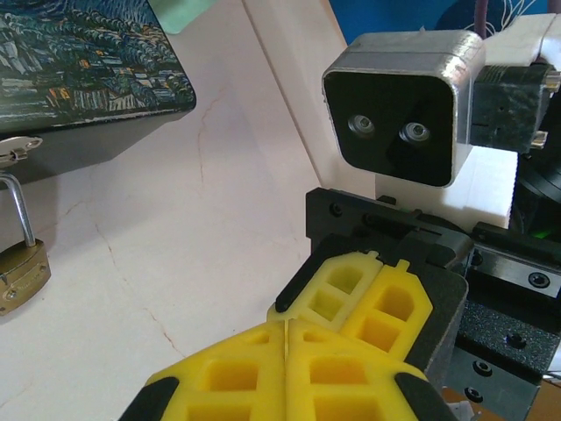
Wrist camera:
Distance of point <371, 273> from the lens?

11.0 centimeters

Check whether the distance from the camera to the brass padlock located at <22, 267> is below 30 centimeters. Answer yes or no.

yes

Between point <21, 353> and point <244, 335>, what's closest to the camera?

point <244, 335>

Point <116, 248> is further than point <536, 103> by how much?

15.1 centimeters

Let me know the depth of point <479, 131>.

9.7 centimeters

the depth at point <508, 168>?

11.2 centimeters

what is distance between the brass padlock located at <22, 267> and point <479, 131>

19.8 centimeters

